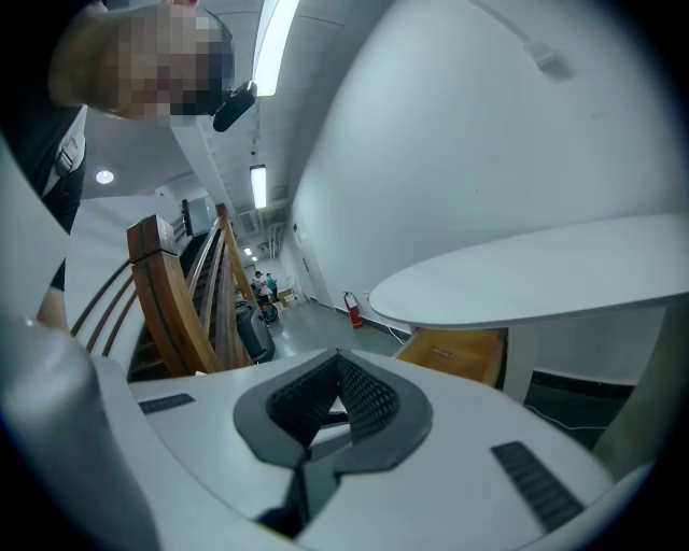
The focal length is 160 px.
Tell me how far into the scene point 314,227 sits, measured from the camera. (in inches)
Its depth is about 93.1 in.
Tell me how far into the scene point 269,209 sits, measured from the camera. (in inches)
Its depth is about 126.9 in.
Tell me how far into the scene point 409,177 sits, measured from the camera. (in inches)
Its depth is about 32.0 in.
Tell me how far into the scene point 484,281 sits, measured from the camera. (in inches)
Its depth is about 10.5 in.
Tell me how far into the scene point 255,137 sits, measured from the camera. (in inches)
Its depth is about 58.3 in.
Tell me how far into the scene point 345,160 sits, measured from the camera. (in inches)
Its depth is about 48.2 in.
